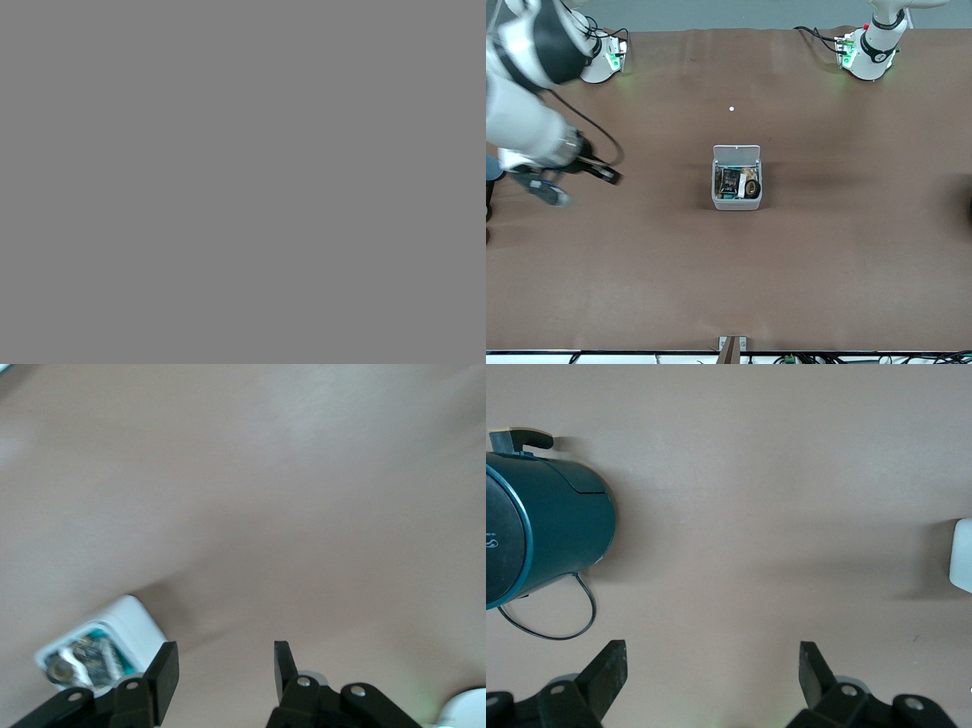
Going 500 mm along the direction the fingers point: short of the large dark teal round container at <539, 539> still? nope
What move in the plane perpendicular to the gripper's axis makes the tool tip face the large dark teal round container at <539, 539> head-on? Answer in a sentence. 233 mm left and 57 mm up should do it.
